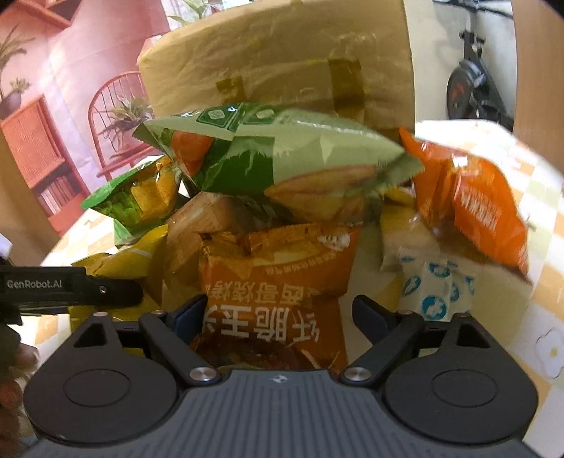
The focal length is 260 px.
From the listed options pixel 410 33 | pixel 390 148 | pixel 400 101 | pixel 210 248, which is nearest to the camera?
pixel 390 148

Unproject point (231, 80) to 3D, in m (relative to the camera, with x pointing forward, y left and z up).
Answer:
(0.219, 0.046, 0.147)

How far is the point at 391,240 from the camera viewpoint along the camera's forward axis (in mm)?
198

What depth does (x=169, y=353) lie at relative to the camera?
6.3 centimetres

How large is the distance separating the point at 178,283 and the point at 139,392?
163 mm

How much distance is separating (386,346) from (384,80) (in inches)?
8.27

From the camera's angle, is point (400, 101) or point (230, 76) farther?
point (230, 76)

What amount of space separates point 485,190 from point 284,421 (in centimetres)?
16.8

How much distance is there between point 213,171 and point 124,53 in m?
1.115

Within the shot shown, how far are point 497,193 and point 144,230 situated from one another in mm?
313

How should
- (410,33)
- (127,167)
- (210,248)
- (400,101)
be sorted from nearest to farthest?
(210,248)
(400,101)
(127,167)
(410,33)

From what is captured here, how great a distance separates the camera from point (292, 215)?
0.506 ft

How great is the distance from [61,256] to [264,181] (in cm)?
44.2

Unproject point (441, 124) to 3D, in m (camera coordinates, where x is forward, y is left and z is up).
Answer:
(0.416, -0.319, 0.215)

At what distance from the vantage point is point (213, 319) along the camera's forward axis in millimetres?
119

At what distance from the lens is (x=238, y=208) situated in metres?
0.219

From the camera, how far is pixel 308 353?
108 mm

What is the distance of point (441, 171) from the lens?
161mm

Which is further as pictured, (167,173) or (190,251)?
(167,173)

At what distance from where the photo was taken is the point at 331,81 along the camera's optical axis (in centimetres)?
19.9

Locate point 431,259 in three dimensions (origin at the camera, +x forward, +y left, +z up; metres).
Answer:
(0.172, -0.113, -0.020)

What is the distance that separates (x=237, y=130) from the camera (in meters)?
0.139

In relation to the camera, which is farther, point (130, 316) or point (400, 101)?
point (400, 101)
